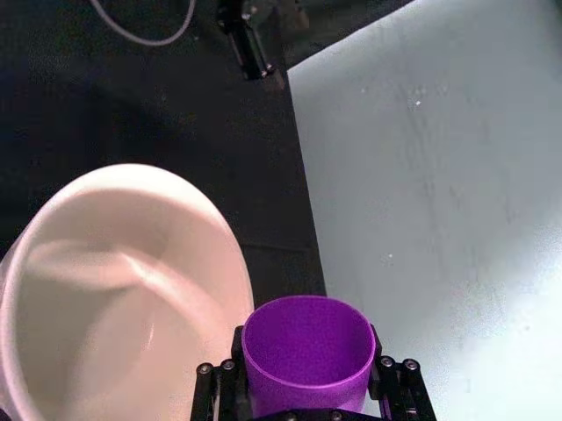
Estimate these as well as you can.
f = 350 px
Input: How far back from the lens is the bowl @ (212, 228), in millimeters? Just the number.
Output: 214
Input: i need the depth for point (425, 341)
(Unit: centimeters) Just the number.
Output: 69.4
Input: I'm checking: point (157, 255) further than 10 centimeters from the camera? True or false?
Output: True
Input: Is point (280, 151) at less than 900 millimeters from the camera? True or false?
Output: True
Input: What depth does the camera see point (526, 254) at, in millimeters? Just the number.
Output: 631
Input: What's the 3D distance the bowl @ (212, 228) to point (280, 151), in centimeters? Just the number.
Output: 30.4
